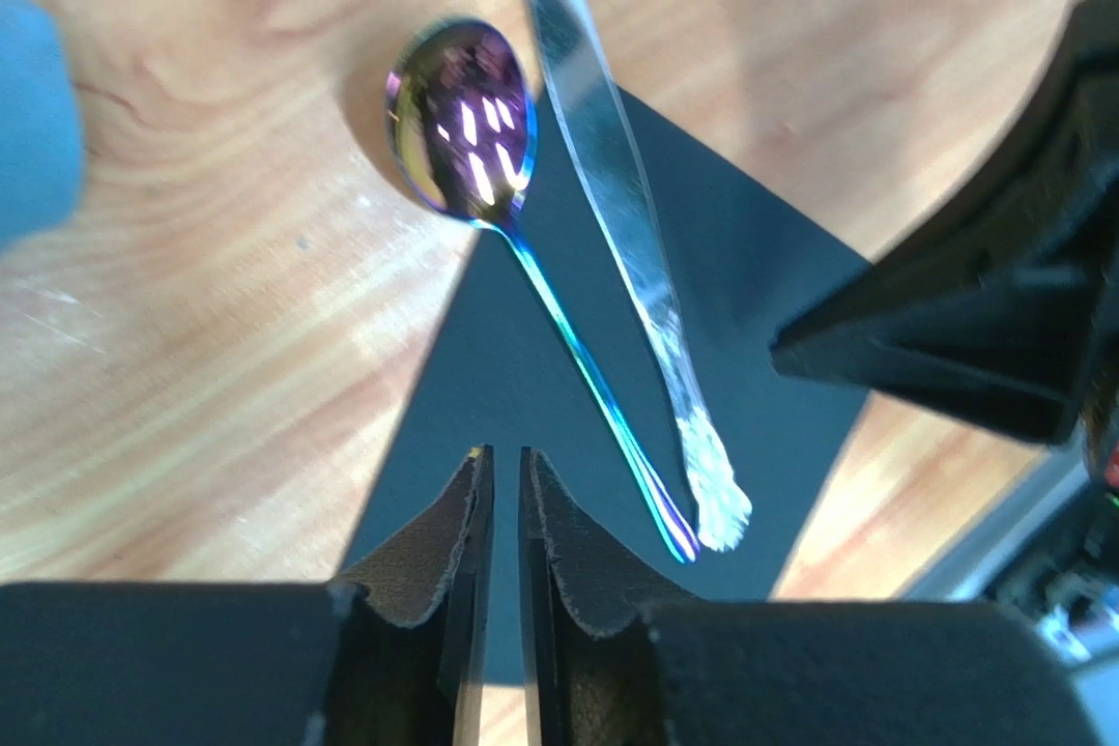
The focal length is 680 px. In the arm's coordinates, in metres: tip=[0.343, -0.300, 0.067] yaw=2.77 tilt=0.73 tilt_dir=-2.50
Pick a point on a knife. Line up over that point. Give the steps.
Knife: pixel (580, 86)
Spot straight below the gripper: (426, 396)
Gap right in the image ≈ 0.046 m
Gap up in the image ≈ 0.088 m
Image right, in the arm's axes = (cos(yaw), sin(yaw)) = (cos(2.77), sin(2.77)) = (-0.932, 0.363)
Image up, in the arm's axes = (-sin(yaw), cos(yaw)) = (-0.363, -0.932)
Move = gap right * image right + gap up * image up = 0.046 * (-0.932, 0.363) + 0.088 * (-0.363, -0.932) = (-0.075, -0.065) m
New position = tip + move = (0.343, -0.300) + (-0.075, -0.065) = (0.268, -0.365) m
Length of the move = sqrt((-0.075)^2 + (-0.065)^2) = 0.099 m
Lined up before the move (within 0.02 m)? 0.099 >= 0.02, so no
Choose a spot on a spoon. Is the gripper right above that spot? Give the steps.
Spoon: pixel (461, 112)
Spot straight below the gripper: (426, 396)
Gap right in the image ≈ 0.003 m
Gap up in the image ≈ 0.077 m
Image right, in the arm's axes = (cos(yaw), sin(yaw)) = (cos(2.77), sin(2.77)) = (-0.932, 0.363)
Image up, in the arm's axes = (-sin(yaw), cos(yaw)) = (-0.363, -0.932)
Move = gap right * image right + gap up * image up = 0.003 * (-0.932, 0.363) + 0.077 * (-0.363, -0.932) = (-0.031, -0.071) m
New position = tip + move = (0.343, -0.300) + (-0.031, -0.071) = (0.312, -0.371) m
Length of the move = sqrt((-0.031)^2 + (-0.071)^2) = 0.077 m
Lined up (within 0.02 m)? 0.077 >= 0.02, so no
